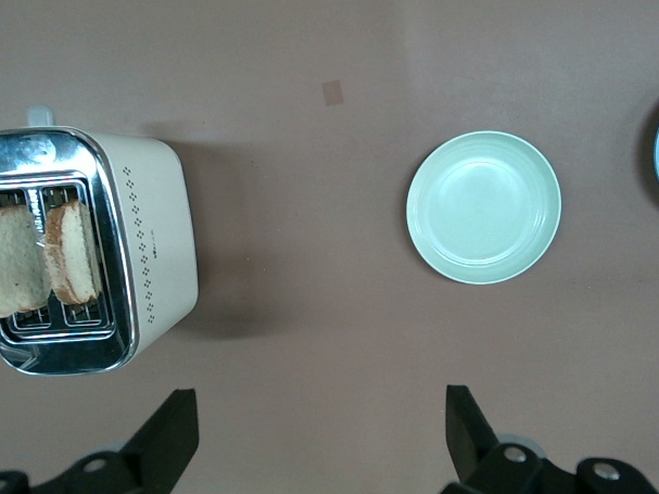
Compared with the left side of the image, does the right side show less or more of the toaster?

Less.

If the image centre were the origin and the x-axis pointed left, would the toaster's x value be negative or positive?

Positive.

